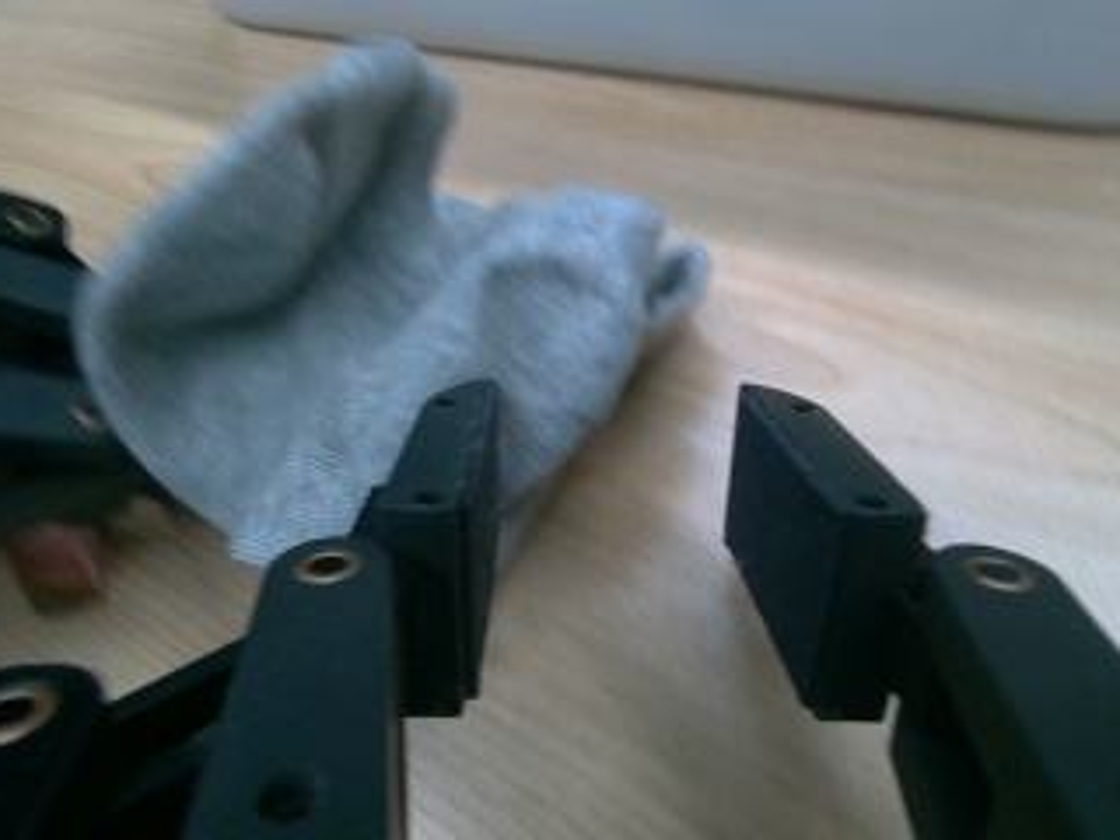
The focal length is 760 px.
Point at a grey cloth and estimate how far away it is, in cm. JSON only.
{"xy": [313, 292], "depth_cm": 10.6}
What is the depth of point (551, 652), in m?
0.12
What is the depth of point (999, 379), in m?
0.12
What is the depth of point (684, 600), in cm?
11.4
